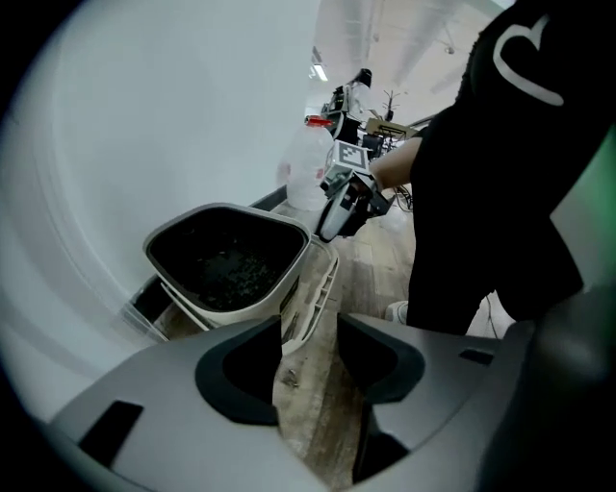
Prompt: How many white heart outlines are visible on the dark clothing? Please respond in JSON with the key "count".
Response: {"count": 1}

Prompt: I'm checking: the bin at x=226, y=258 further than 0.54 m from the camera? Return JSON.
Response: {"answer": false}

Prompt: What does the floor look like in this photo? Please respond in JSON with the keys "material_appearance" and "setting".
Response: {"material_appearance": "wood-like planks", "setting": "indoors"}

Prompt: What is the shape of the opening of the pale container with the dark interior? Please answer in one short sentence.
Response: The opening is roughly rectangular with rounded corners.

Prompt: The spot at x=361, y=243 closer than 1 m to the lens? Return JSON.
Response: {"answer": true}

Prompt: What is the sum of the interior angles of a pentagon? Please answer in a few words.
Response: 540 degrees

